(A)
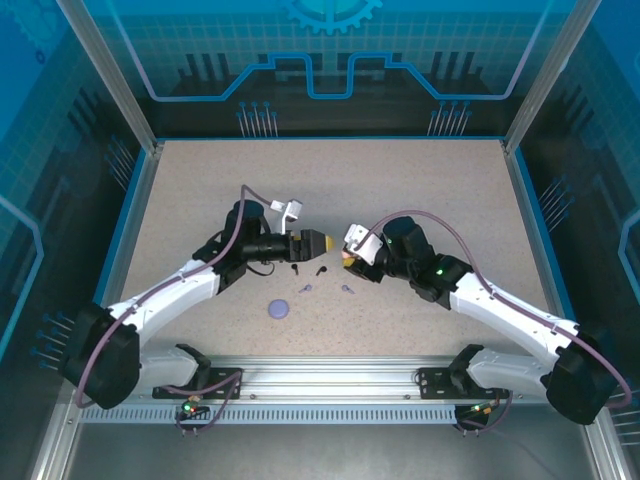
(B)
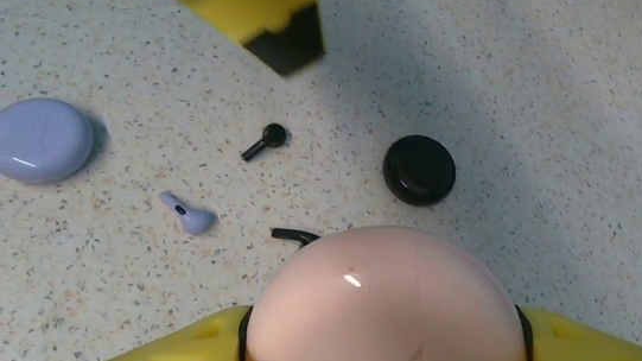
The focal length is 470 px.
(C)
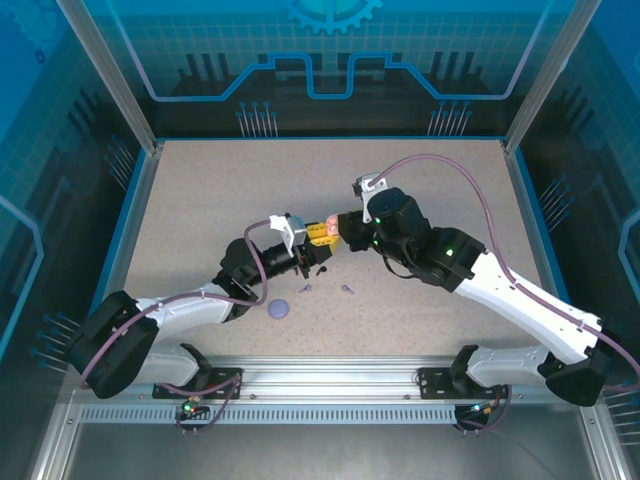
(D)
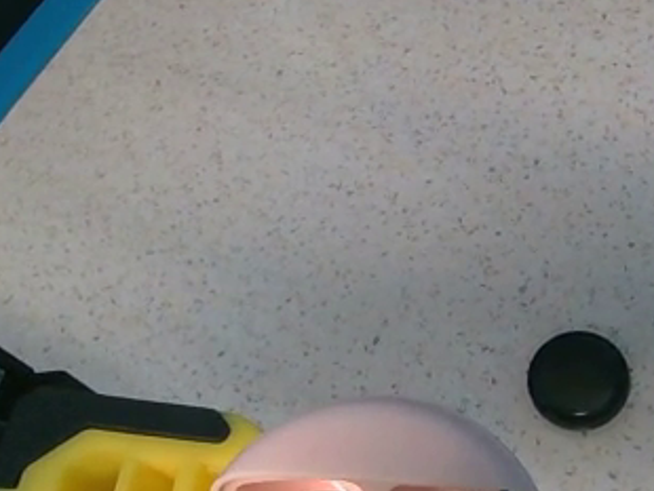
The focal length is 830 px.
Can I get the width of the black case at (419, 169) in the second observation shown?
Maybe 4.8 cm.
